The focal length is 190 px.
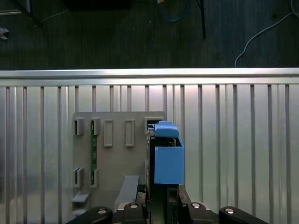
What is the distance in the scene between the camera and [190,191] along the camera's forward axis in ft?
1.353

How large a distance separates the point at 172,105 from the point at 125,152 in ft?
0.485

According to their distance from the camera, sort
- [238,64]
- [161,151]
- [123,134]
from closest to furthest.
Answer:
[161,151], [123,134], [238,64]

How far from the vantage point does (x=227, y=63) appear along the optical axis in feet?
4.109

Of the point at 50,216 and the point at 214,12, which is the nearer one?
the point at 50,216

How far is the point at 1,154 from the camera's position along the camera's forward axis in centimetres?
41.1

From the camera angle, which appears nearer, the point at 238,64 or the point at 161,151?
the point at 161,151

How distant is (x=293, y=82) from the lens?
16.33 inches

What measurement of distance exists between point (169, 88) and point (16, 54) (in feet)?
4.331

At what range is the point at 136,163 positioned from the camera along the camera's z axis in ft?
1.331

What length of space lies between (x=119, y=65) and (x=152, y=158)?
119.9cm

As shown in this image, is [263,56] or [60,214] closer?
[60,214]

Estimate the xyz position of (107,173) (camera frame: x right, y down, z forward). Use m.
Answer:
(-0.092, 0.131, 0.405)

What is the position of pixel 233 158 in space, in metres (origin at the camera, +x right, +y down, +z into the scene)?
(0.189, 0.101, 0.413)

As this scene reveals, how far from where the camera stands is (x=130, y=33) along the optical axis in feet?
4.126

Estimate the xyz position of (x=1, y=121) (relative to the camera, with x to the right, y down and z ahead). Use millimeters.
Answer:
(-334, 16, 412)

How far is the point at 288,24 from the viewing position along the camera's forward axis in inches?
49.81

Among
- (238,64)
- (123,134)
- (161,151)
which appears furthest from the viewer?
(238,64)

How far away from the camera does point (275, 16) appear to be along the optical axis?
1267 millimetres

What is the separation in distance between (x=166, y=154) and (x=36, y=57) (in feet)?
4.724

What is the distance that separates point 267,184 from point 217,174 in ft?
0.374

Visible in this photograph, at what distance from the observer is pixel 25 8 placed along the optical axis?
3.518 ft

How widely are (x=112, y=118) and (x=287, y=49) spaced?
1415 millimetres
